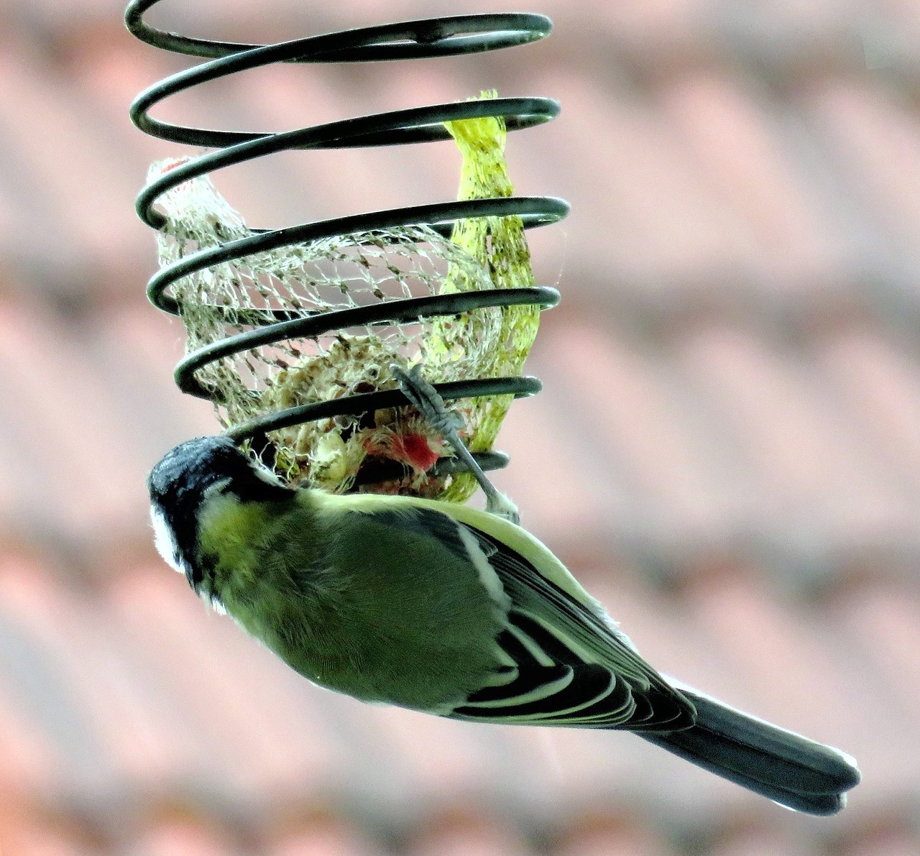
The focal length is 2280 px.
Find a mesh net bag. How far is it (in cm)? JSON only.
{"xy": [358, 347], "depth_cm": 40.2}
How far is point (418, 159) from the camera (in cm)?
52.0
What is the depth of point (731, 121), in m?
0.521
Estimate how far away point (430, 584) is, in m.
0.417
